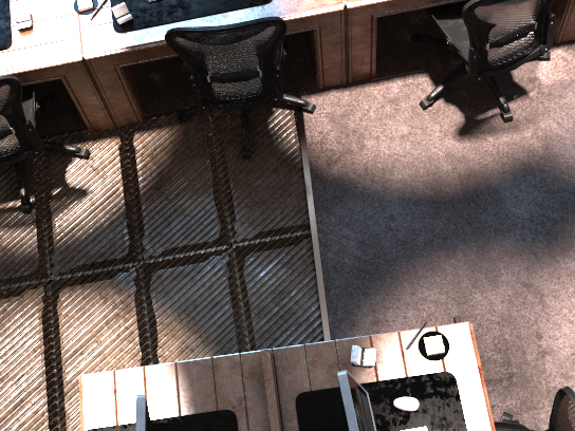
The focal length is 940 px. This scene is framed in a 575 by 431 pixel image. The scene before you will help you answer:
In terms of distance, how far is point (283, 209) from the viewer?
5.18 m

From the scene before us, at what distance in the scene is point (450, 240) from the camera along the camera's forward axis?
5.03 m

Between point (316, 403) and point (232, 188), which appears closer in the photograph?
point (316, 403)

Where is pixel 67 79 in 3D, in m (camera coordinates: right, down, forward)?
(-1.17, -0.72, 4.94)

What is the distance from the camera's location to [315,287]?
16.4 feet

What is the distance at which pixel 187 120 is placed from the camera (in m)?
5.44

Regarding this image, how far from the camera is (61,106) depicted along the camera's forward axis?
5547 millimetres

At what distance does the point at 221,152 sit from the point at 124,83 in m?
0.69

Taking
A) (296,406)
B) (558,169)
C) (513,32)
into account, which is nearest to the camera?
(296,406)

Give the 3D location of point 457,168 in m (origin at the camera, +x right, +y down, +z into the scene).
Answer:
(0.93, -0.26, 5.19)

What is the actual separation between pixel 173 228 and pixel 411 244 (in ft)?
4.27

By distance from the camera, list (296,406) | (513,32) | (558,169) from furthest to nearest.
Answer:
(558,169)
(513,32)
(296,406)

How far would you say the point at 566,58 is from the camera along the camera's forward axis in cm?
542

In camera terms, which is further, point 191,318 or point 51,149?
point 51,149

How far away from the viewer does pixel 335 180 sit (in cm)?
522

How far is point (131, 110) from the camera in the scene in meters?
5.33

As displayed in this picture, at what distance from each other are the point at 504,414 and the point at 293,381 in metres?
1.20

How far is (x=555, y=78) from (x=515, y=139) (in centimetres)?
46

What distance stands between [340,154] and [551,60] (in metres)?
1.32

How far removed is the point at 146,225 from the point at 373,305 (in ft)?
4.39

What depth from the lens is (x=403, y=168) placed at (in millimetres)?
5225

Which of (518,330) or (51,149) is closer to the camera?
(518,330)

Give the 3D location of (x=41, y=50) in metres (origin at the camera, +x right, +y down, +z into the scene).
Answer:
(-1.28, -0.86, 4.83)
